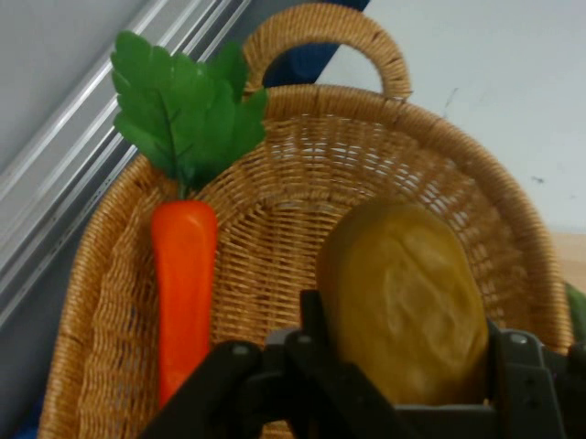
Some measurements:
How far into the scene is the carrot at (182, 294), counting from the camera, in cm?
31.8
Find the real distance, not the image one, between the carrot at (182, 294) and the potato at (404, 301). Report lengths in cm.
20.5
The spot at pixel (360, 305) is how far from the camera, in cm?
13.7
Which object, the spot at pixel (106, 160) or the potato at (404, 301), has more distance to the camera?
spot at pixel (106, 160)
closest to cam between the spot at pixel (497, 168) and the spot at pixel (244, 217)?
spot at pixel (497, 168)
